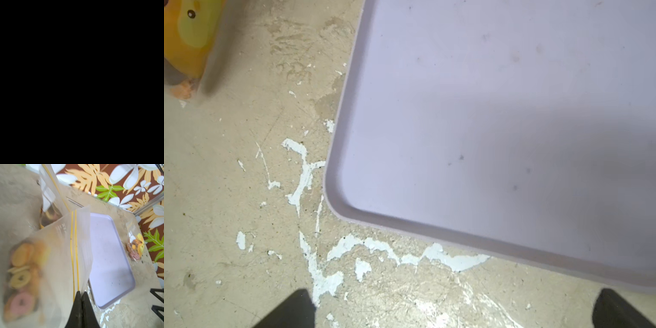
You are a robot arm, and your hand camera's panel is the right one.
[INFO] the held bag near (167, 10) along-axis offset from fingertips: 24.7 centimetres
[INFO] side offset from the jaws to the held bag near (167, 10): left: 28.7 centimetres
